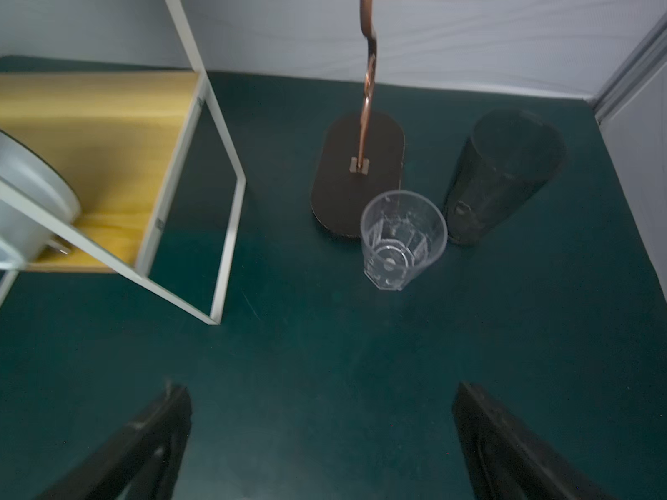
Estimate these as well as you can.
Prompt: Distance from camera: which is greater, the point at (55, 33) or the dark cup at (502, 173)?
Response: point at (55, 33)

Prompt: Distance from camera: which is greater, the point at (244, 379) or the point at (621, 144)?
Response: point at (621, 144)

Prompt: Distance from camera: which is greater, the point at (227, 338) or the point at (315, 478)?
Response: point at (227, 338)

